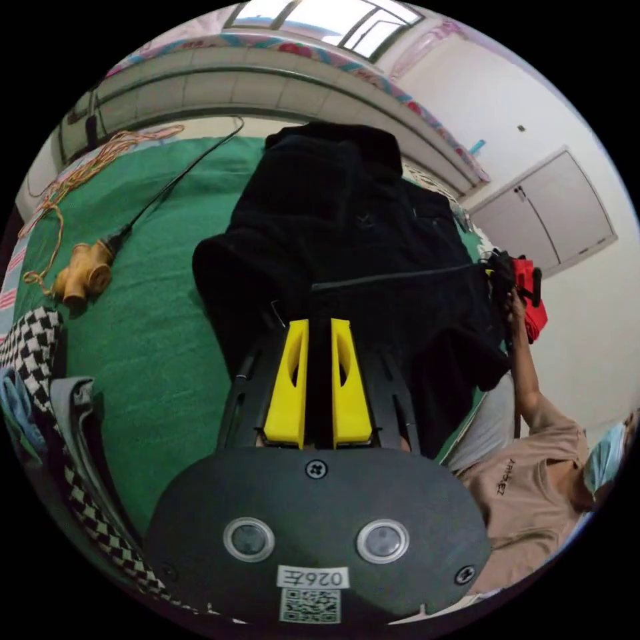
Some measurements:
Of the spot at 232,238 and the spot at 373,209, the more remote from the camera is the spot at 373,209.
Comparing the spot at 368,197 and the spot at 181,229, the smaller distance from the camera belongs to the spot at 181,229.
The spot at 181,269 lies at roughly 20.8 centimeters from the camera.
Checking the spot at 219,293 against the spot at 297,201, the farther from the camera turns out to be the spot at 297,201.
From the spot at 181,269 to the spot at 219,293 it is 8.4 centimeters.
